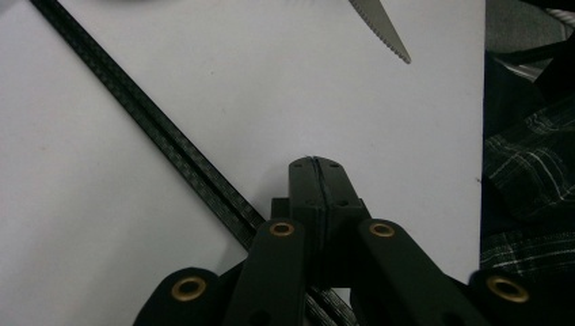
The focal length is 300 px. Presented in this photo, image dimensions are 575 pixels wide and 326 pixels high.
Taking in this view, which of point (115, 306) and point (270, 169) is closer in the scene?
point (115, 306)

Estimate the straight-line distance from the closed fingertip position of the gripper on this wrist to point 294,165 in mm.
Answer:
13

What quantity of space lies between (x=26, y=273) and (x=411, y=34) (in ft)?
0.664

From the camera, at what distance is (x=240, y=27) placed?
0.152 m

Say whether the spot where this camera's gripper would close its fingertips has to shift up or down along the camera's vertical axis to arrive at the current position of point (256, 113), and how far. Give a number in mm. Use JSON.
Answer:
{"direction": "up", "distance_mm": 30}

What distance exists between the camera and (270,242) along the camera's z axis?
6.6 cm

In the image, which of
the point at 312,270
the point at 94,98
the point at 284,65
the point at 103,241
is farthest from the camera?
the point at 284,65

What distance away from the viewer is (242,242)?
0.346 feet

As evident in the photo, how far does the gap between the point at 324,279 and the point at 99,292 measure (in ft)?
0.238

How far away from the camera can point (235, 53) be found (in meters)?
0.144

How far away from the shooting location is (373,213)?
11.8 cm

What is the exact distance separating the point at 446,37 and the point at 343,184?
13.8 centimetres

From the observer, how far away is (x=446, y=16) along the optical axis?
17.8cm

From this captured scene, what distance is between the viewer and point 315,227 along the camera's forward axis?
0.077 m

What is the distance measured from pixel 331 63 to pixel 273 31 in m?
0.035

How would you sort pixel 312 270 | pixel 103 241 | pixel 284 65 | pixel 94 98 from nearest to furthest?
pixel 312 270
pixel 103 241
pixel 94 98
pixel 284 65

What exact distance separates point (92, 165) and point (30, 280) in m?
0.042

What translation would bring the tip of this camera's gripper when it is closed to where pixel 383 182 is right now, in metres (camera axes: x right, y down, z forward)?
(0.031, 0.001, 0.011)

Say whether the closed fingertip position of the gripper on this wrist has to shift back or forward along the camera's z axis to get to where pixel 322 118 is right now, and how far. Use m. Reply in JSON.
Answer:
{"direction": "forward", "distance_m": 0.021}

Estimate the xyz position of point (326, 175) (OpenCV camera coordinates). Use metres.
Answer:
(0.012, 0.004, 0.090)

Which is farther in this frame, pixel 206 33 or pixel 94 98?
pixel 206 33

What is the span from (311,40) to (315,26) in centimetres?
1.1

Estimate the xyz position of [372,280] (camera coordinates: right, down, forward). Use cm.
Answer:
(1.8, 2.5, 6.3)

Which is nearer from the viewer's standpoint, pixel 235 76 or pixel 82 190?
pixel 82 190

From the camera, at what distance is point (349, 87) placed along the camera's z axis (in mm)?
144

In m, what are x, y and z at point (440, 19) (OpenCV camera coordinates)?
(0.092, -0.087, 0.176)

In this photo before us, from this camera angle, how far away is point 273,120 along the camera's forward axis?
13.1cm
